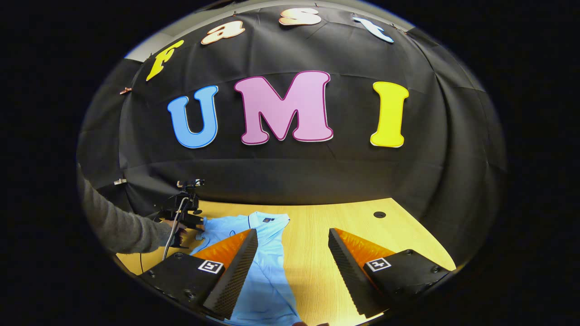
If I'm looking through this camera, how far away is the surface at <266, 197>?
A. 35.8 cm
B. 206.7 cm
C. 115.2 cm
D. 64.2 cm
D
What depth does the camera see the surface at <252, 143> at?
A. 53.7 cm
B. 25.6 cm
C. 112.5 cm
A
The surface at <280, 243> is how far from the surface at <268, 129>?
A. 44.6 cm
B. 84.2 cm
A
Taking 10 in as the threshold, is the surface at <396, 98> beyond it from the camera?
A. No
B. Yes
B
